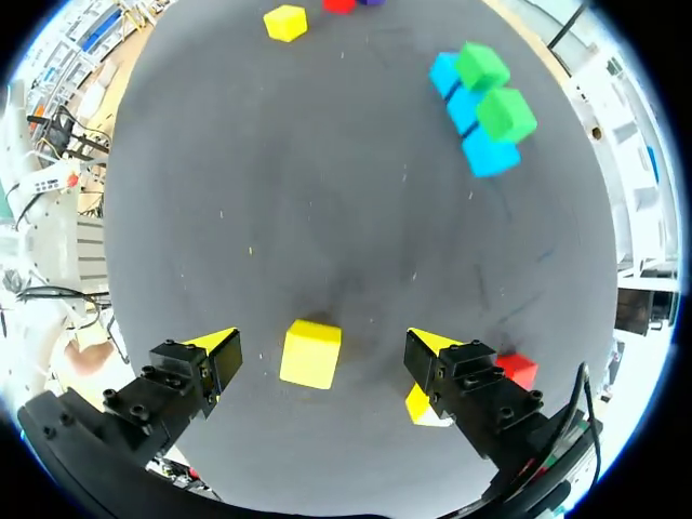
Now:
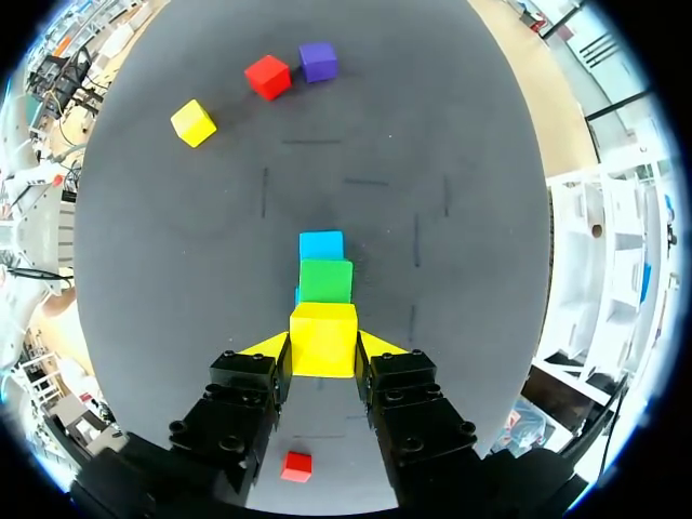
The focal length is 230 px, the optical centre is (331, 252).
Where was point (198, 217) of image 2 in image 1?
[319, 73]
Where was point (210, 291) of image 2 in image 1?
[358, 127]
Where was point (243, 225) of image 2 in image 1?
[374, 70]
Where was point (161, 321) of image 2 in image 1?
[278, 200]
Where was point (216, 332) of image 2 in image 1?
[380, 174]
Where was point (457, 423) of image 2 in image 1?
on the gripper
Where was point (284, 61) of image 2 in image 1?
out of view
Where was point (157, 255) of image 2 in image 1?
[264, 120]
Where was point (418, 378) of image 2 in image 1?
on the gripper
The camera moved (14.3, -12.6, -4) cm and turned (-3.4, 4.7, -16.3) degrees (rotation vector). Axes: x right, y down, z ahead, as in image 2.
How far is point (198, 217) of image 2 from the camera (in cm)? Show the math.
Match in image 1: (319, 73)
Lens distortion: too large to triangulate
Depth ≈ 18.1 cm
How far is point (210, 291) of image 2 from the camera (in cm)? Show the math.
Match in image 1: (358, 127)
Lens distortion: too large to triangulate
Depth ≈ 18.4 cm
